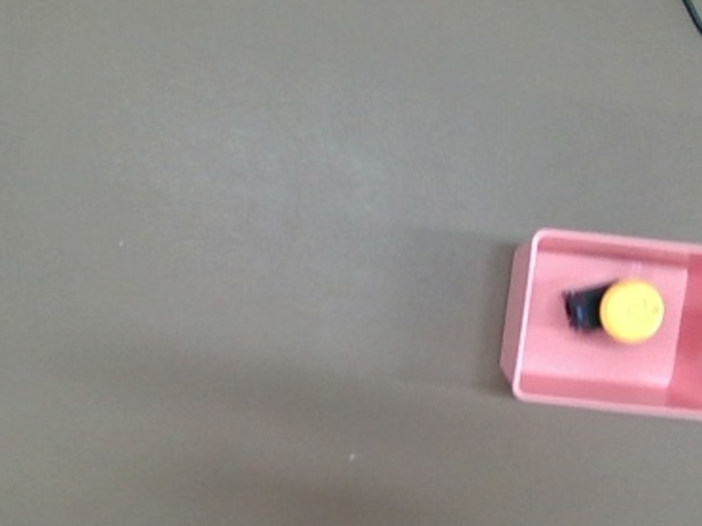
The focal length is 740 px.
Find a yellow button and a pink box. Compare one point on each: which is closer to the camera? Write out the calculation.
Yellow button: at (632, 307), depth ≈ 45.2 cm
Pink box: at (680, 373), depth ≈ 53.0 cm
Depths: 45.2 < 53.0
Closer: yellow button
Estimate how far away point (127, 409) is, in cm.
54.4
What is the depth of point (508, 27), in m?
0.51
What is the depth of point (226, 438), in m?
0.55
